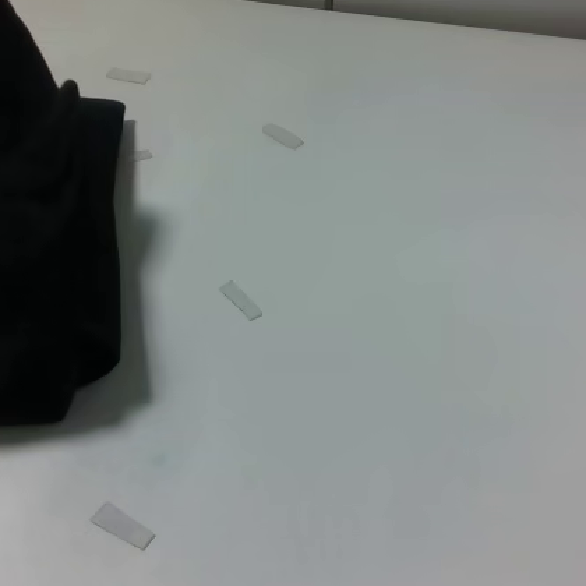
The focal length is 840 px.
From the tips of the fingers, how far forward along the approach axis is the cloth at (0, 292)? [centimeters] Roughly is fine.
That'd be 27 cm.

